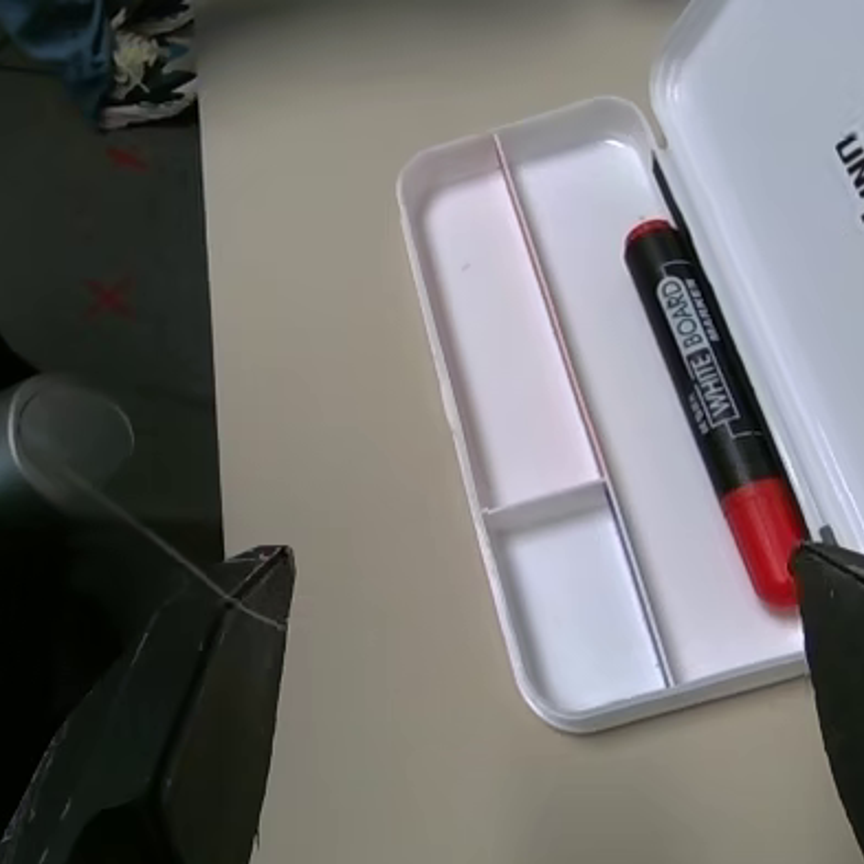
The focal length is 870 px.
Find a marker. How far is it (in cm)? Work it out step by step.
Pixel: (711, 427)
Endpoints: (693, 428), (746, 407)
Size in the image = sqrt((746 - 693)^2 + (428 - 407)^2) = 57 px
True size: about 1.5 cm
Depth = focal length * true size / size in the image = 870 * 1.5 / 57 = 22.9 cm
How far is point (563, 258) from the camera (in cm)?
28.1
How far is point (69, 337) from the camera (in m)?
1.29
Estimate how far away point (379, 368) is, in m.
0.28
